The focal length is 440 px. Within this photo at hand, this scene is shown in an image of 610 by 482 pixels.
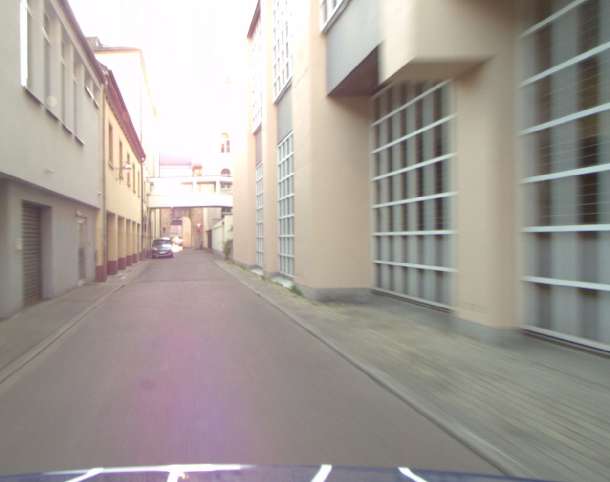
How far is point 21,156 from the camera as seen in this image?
23.8 feet

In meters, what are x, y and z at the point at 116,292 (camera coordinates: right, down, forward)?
(-5.83, 1.60, 12.83)

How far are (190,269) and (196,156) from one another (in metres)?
54.5

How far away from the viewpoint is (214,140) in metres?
48.3

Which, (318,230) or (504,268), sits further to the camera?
(318,230)

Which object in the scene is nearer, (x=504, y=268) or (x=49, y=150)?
(x=504, y=268)

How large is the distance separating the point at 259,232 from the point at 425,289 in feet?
36.4

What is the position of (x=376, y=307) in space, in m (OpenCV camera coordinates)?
(1.33, 1.41, 10.16)

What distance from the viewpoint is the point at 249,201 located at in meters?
19.6

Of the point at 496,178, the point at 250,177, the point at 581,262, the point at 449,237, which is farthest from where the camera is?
the point at 250,177

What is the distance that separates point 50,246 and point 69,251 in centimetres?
172

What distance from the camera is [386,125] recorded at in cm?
1011

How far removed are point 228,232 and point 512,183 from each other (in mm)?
25045

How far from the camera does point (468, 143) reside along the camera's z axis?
270 inches

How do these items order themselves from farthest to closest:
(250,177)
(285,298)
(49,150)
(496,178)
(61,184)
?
1. (250,177)
2. (285,298)
3. (61,184)
4. (49,150)
5. (496,178)

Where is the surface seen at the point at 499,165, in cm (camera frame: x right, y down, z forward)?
(223, -92, 640)

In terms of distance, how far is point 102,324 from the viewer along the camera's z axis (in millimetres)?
7990

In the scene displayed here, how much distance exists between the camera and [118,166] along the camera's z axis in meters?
19.6

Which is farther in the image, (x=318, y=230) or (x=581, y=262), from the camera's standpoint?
(x=318, y=230)

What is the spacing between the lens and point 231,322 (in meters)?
8.61

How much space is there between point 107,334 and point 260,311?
3.68 metres

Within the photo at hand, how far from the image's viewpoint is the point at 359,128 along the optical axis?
10626 millimetres

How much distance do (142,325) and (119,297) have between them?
4.18 meters
